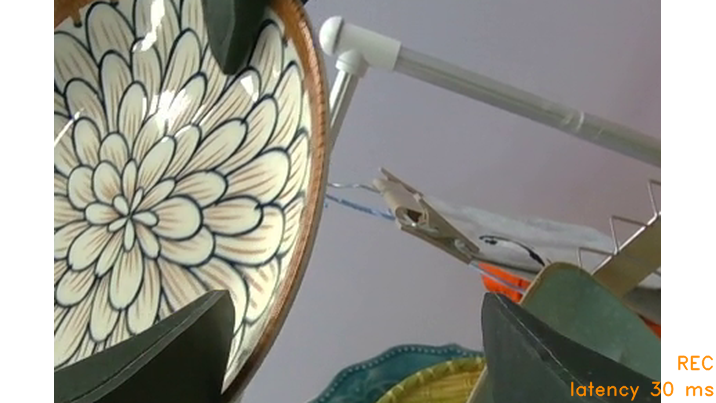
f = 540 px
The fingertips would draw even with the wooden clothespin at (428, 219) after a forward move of 151 millimetres.
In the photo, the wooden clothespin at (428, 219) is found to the right of the gripper.
